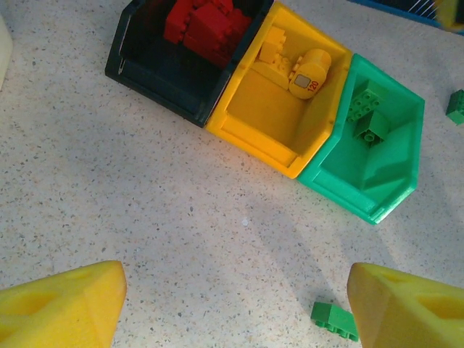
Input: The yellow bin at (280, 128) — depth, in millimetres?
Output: 379 mm
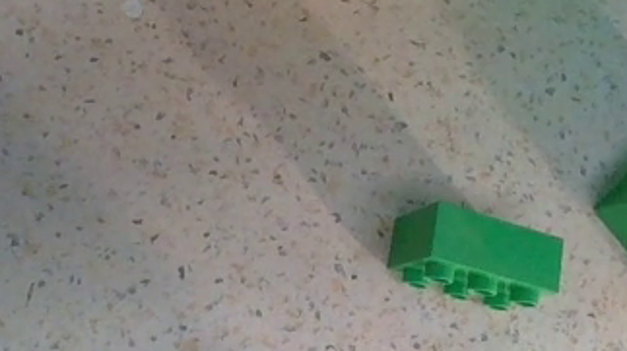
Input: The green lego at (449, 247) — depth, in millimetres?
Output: 242 mm
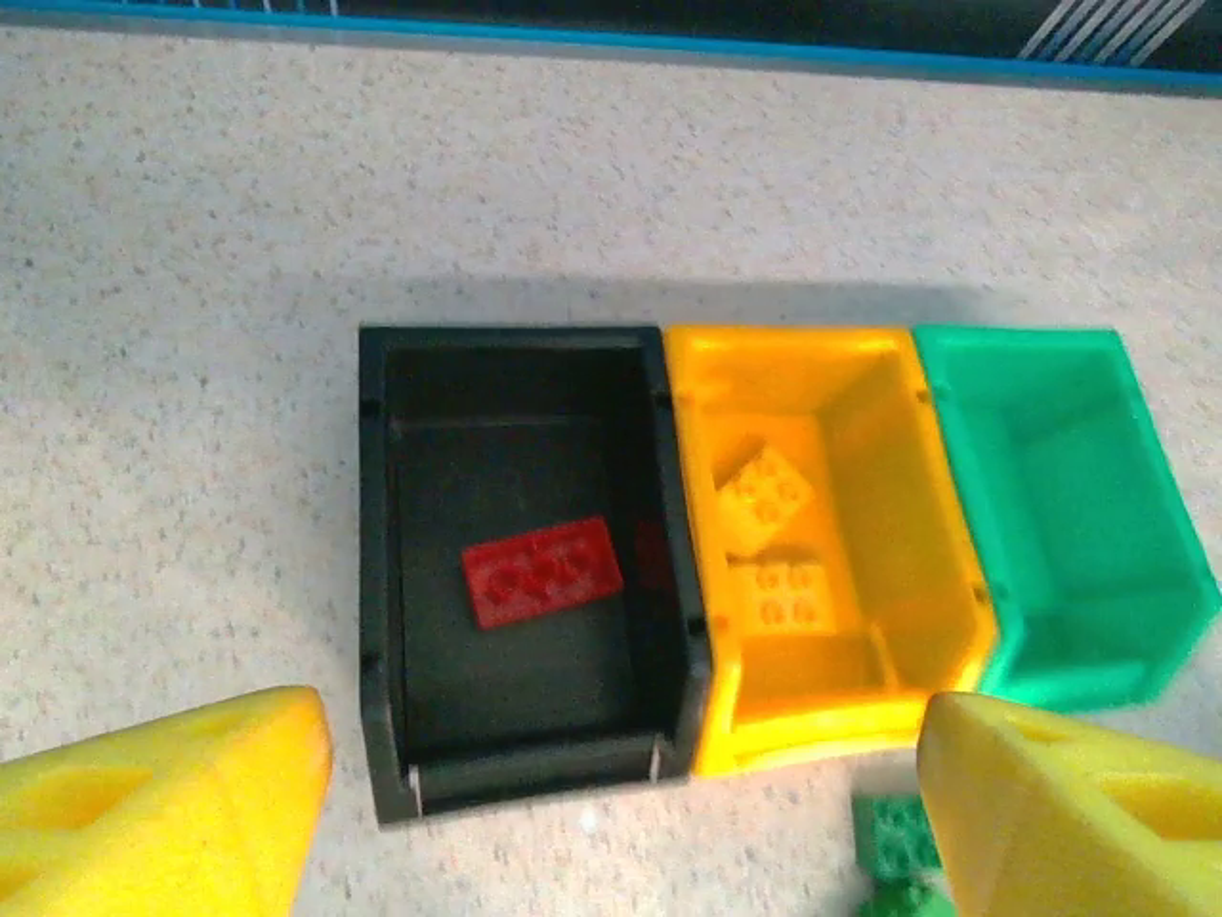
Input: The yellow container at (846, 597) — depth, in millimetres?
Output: 368 mm
